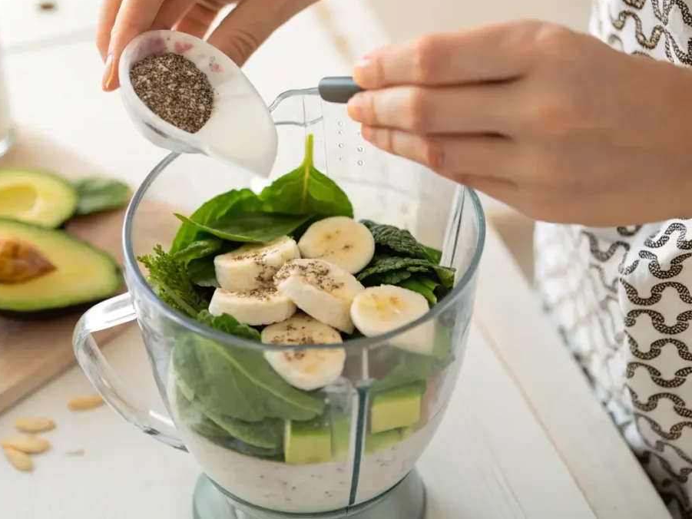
Query: How far back from the lens is the banana slice seen at (320, 290)? Reply in plain English.
Result: I'd say 60 centimetres.
Query: I'd like to know which is nearer the camera: the avocado half seen at (38, 292) or the avocado cube seen at (396, 408). Reply in plain English.
Result: The avocado cube is closer to the camera.
Query: please estimate depth for the green leafy vegetable seen at (238, 382)
Reply in plain English.
Result: It's 56 centimetres away.
Query: What does the avocado cube seen at (396, 408) measure lengthwise? Reply in plain English.
Result: Around 3 centimetres long.
Query: What's the physical length of the banana slice seen at (320, 290)? Reply in plain English.
Result: Around 4 centimetres, longest side.
